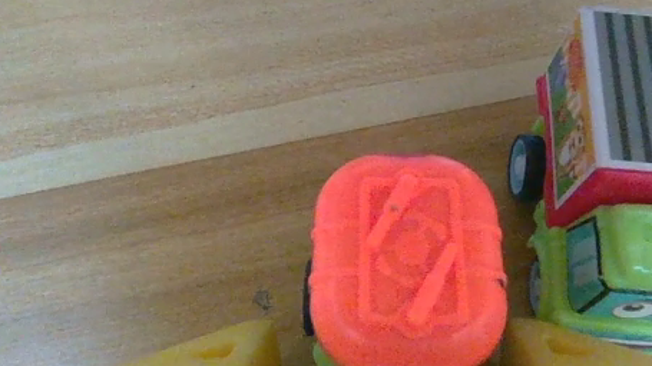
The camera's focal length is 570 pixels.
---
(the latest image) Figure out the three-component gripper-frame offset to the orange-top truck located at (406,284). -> For the tool tip to get to the orange-top truck located at (406,284), move it 0.002 m to the right, 0.027 m up and 0.015 m back.
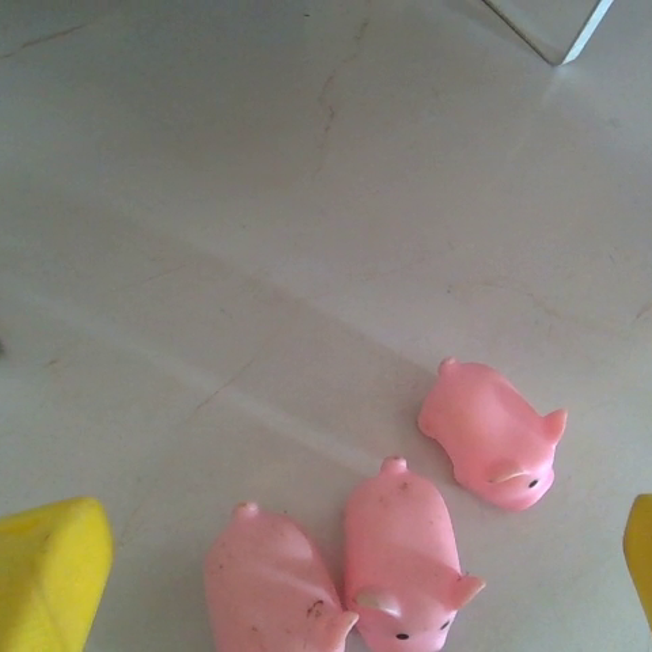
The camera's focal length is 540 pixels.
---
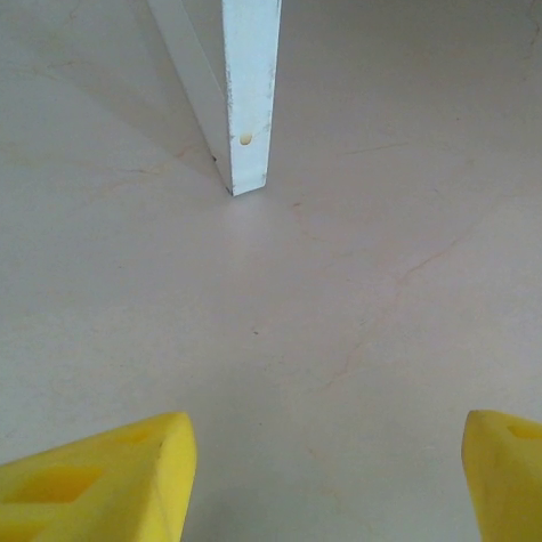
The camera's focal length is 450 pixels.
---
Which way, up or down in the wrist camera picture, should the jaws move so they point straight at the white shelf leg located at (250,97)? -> In this camera frame, the fingers aim at the white shelf leg located at (250,97) once they move up.
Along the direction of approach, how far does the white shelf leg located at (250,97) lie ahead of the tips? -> Ignoring sideways offset, the white shelf leg located at (250,97) is ahead of the fingertips along the gripper's pointing direction by 0.040 m.
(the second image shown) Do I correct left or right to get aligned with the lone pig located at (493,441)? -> Relative to the gripper, the lone pig located at (493,441) is on the right.
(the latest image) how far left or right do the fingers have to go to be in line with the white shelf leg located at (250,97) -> The left-right offset of the white shelf leg located at (250,97) with respect to the end effector is 0.018 m to the left.
